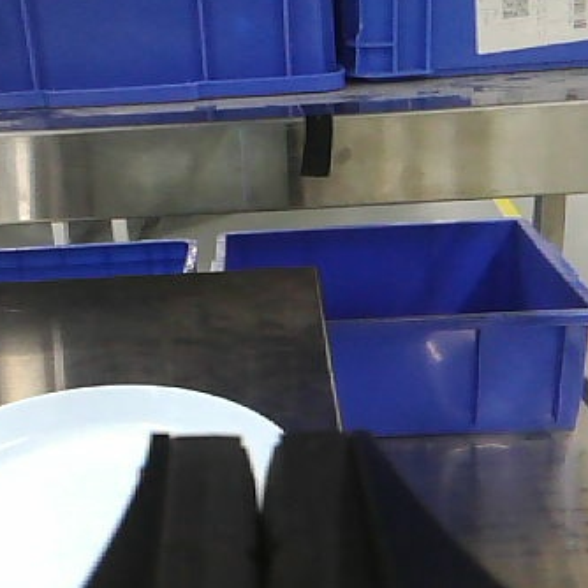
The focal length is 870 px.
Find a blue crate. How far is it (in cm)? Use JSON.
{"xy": [456, 321], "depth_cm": 106.8}
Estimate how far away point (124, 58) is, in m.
0.689
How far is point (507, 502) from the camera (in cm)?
102.3
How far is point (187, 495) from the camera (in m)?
0.100
